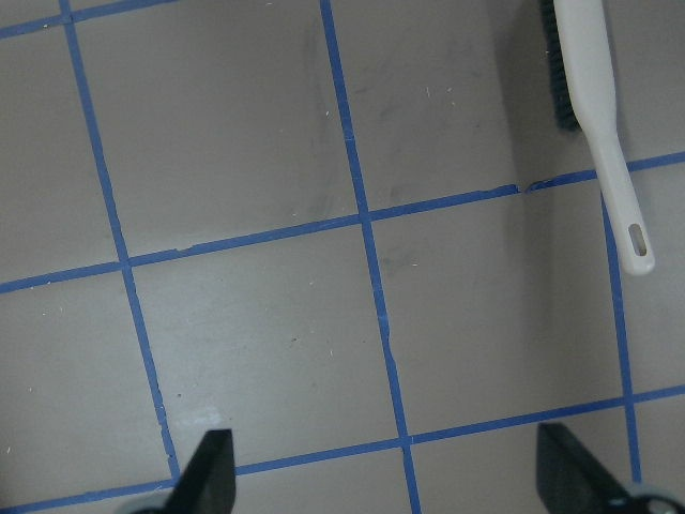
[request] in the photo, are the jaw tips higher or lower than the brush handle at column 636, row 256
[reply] lower
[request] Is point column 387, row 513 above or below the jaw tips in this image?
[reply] below
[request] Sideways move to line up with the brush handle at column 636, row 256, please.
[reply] right by 22.6cm
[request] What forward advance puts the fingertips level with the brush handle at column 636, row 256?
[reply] ~25.5cm
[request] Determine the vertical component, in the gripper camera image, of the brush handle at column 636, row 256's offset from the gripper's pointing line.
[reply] up by 3.4cm
